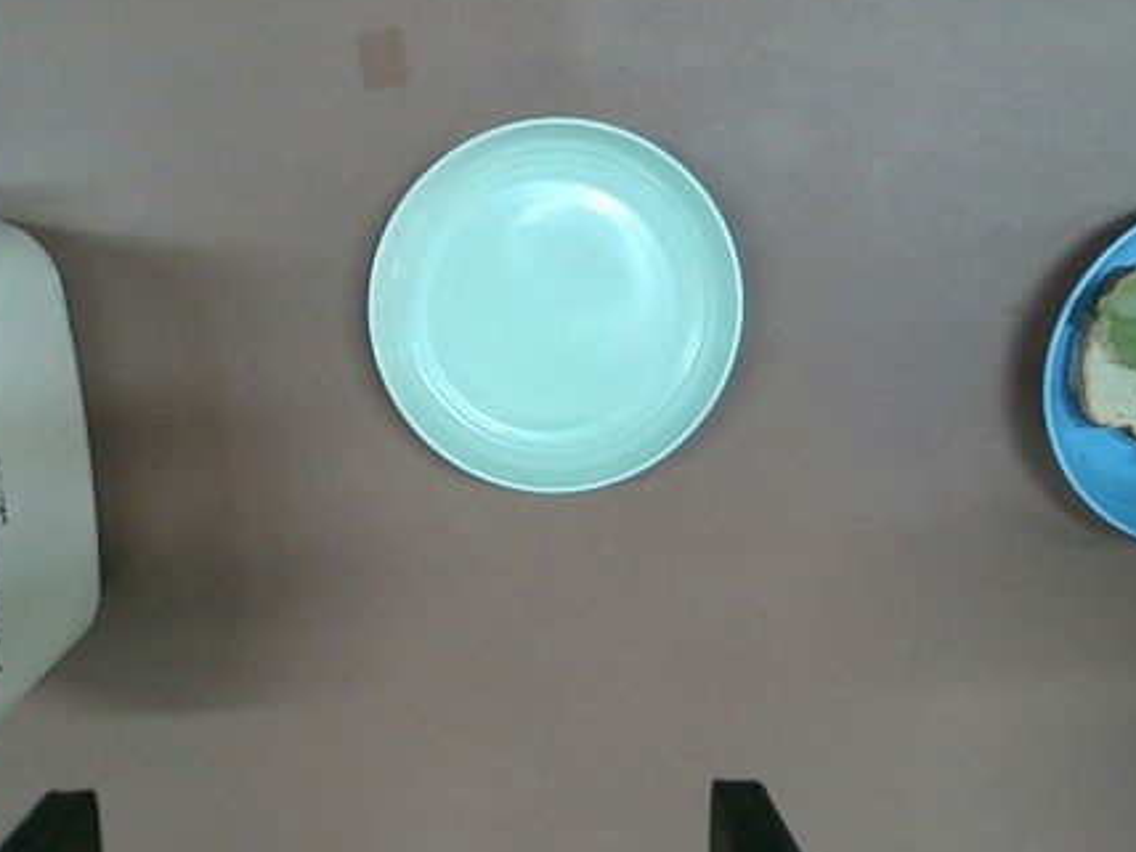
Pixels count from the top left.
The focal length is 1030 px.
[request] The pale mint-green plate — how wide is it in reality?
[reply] 7.9 in
